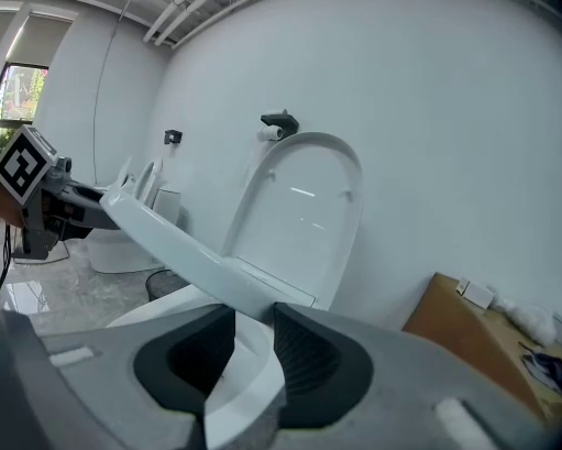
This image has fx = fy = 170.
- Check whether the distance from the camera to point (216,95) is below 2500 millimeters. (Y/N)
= Y
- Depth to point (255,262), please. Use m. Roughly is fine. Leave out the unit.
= 0.54
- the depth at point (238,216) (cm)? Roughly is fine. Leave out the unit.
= 55
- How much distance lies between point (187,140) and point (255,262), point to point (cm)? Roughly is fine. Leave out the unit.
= 124
